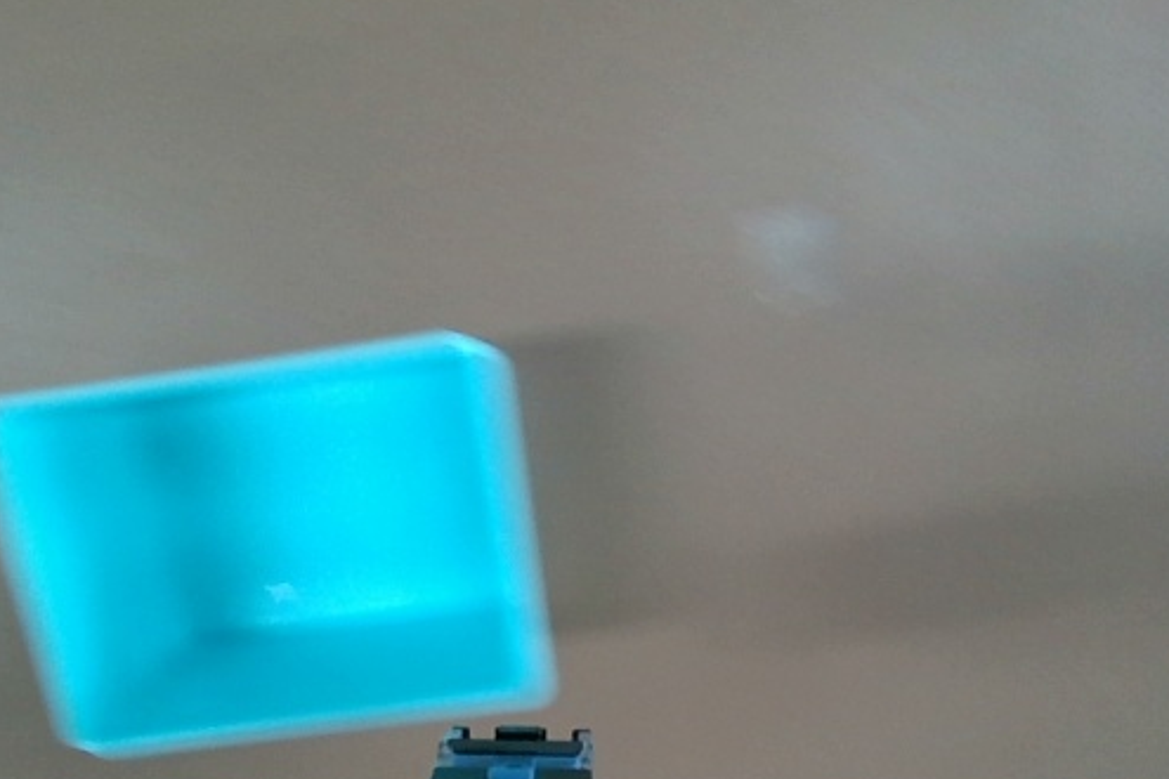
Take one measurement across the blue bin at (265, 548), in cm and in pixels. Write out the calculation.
True size ≈ 12.8 cm
Opposite edges: (232, 367), (285, 736)
Apparent size = √((285 - 232)² + (736 - 367)²) = 373 px
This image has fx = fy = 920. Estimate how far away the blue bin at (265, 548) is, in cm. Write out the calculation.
Depth = focal length · true size / apparent size = 920 · 12.8 / 373 = 31.6 cm
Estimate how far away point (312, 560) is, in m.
0.334
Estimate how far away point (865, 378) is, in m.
0.320
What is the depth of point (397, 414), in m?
0.322
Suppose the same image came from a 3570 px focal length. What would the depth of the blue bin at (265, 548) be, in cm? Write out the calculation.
Depth = focal length · true size / apparent size = 3570 · 12.8 / 373 = 122.5 cm
